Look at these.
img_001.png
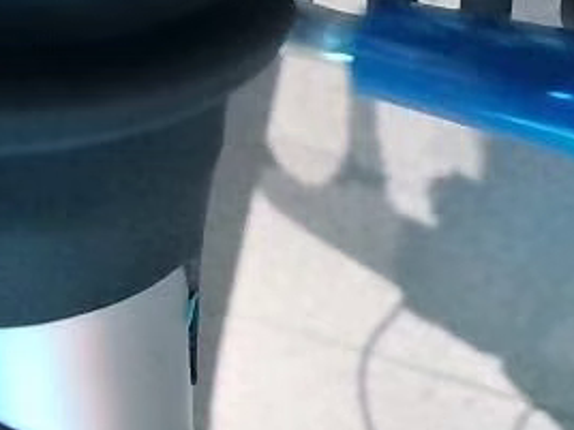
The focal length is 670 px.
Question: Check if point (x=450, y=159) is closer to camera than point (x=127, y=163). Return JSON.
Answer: {"answer": false}

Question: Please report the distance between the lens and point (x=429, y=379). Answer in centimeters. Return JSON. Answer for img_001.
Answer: {"answer_cm": 51.9}

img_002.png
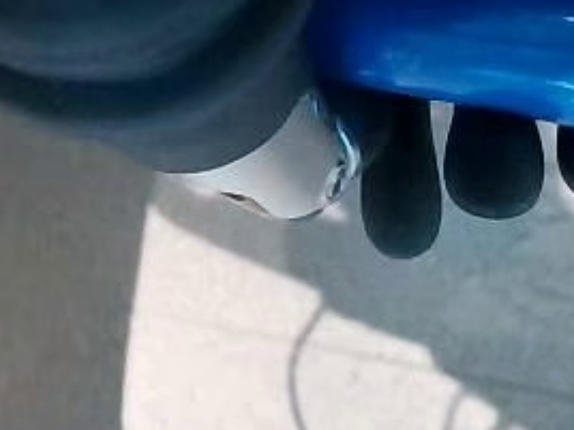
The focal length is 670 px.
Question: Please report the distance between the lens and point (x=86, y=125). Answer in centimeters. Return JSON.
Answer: {"answer_cm": 8.2}

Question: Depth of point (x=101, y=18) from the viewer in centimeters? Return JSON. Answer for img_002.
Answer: {"answer_cm": 6.8}

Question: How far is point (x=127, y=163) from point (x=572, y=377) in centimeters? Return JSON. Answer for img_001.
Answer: {"answer_cm": 47.3}

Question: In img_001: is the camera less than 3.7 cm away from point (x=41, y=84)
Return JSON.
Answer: {"answer": false}

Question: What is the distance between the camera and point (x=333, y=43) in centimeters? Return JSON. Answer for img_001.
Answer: {"answer_cm": 15.8}

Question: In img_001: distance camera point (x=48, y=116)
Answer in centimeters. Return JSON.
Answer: {"answer_cm": 7.0}

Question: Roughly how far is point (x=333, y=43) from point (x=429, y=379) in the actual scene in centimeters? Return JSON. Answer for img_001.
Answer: {"answer_cm": 41.1}

